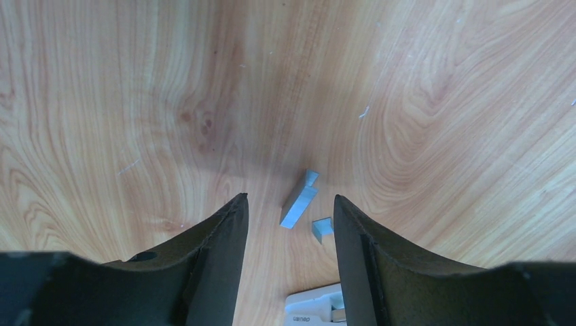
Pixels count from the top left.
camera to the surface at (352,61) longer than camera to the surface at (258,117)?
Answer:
No
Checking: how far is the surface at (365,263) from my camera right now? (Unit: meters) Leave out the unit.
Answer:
0.085
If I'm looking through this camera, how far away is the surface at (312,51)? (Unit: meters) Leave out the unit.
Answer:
0.118
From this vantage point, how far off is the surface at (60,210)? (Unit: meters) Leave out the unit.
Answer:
0.199
